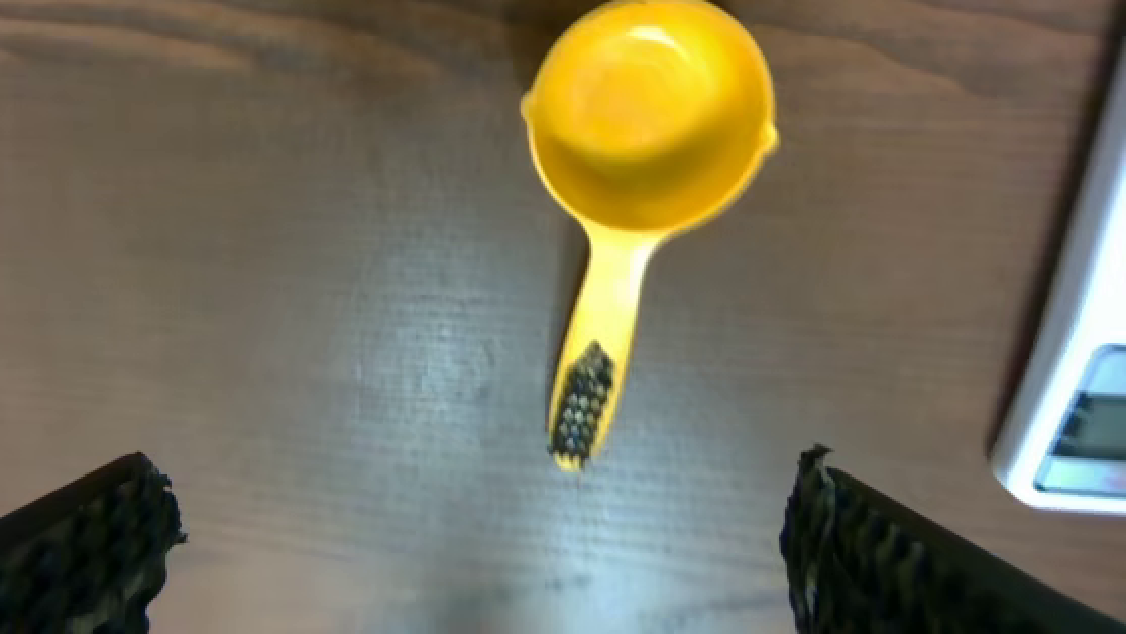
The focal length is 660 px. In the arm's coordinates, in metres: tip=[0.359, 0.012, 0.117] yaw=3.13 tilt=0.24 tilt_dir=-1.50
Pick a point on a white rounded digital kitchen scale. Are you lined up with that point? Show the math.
White rounded digital kitchen scale: pixel (1060, 443)
Spot straight below the gripper: (492, 291)
Gap right in the picture ≈ 0.184 m
Gap up in the picture ≈ -0.043 m
Picture right, in the arm's axes = (cos(yaw), sin(yaw)) = (cos(3.13), sin(3.13)) = (-1.000, 0.012)
Picture up, in the arm's axes = (-sin(yaw), cos(yaw)) = (-0.012, -1.000)
Move = gap right × picture right + gap up × picture up = 0.184 × (-1.000, 0.012) + (-0.043) × (-0.012, -1.000) = (-0.183, 0.045) m
Goal = tip + move = (0.359, 0.012) + (-0.183, 0.045) = (0.176, 0.057) m
Distance to move = √((-0.183)² + 0.045²) = 0.188 m
Lined up (within 0.02 m)? 0.188 ≥ 0.02, so no
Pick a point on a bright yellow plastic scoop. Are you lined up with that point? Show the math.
Bright yellow plastic scoop: pixel (648, 110)
Spot straight below the gripper: (492, 291)
Gap right in the picture ≈ 0.046 m
Gap up in the picture ≈ 0.060 m
Picture right, in the arm's axes = (cos(yaw), sin(yaw)) = (cos(3.13), sin(3.13)) = (-1.000, 0.012)
Picture up, in the arm's axes = (-sin(yaw), cos(yaw)) = (-0.012, -1.000)
Move = gap right × picture right + gap up × picture up = 0.046 × (-1.000, 0.012) + 0.060 × (-0.012, -1.000) = (-0.047, -0.059) m
Goal = tip + move = (0.359, 0.012) + (-0.047, -0.059) = (0.312, -0.047) m
Distance to move = √((-0.047)² + (-0.059)²) = 0.075 m
Lined up (within 0.02 m)? 0.075 ≥ 0.02, so no
